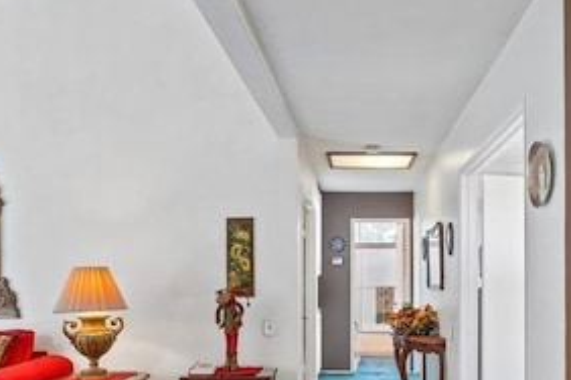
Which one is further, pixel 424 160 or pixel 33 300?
pixel 424 160

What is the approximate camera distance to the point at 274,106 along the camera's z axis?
12.2 feet

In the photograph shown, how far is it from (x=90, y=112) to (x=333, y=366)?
14.6ft

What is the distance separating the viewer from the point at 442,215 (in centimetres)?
476

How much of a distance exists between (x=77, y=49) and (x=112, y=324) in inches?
84.4

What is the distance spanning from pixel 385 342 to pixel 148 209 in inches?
222

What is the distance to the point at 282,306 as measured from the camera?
442cm

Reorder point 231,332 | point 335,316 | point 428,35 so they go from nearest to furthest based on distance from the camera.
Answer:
point 428,35
point 231,332
point 335,316

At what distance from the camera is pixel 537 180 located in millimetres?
2131

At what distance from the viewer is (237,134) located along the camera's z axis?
15.3 ft

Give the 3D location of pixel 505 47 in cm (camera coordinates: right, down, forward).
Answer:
(105, -66, 274)

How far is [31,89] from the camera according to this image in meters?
4.91

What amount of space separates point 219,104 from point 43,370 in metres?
2.33

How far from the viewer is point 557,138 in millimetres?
1978

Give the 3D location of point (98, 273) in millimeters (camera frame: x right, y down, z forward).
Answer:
(-1284, 612, 4181)

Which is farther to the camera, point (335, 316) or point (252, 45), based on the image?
point (335, 316)

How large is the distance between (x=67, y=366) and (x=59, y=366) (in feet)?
0.28

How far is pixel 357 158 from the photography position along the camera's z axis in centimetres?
564

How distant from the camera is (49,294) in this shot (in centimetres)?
465

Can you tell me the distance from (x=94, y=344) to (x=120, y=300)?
350 mm

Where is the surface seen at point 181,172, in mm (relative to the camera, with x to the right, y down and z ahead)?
(-777, -101, 4669)

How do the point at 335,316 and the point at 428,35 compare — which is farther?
the point at 335,316

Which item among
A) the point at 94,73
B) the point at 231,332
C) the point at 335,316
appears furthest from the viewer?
the point at 335,316
